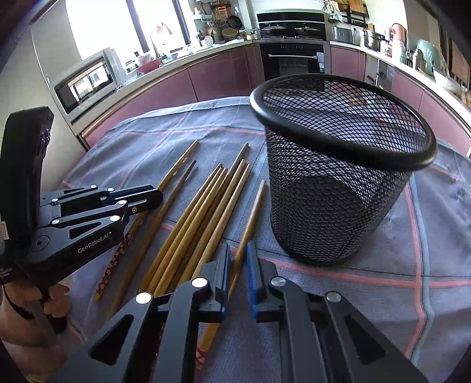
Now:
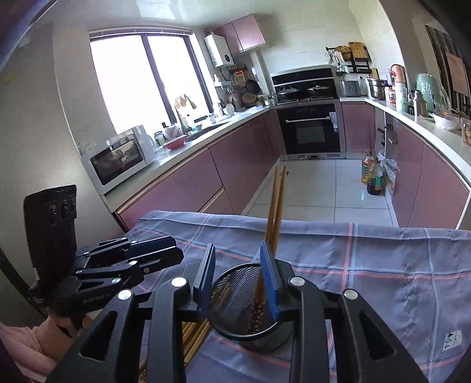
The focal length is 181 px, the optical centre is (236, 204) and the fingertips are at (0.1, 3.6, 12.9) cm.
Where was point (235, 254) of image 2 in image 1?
[243, 129]
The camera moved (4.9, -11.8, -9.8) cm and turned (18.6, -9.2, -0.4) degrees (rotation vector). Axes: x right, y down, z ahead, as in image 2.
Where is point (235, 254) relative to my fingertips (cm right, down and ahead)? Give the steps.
In image 1: (243, 129)
Lens distortion: too large to triangulate
Depth by eye ≈ 33.8 cm
Right of the camera ≈ -0.2 cm
Down from the camera ≈ 9.7 cm
From the fingertips = (right, down, depth) − fingertips = (-0.2, 9.7, 33.8) − (0.1, 3.6, 12.9) = (-0.3, 6.1, 20.9) cm
If I closed now, would that point be between the fingertips? no
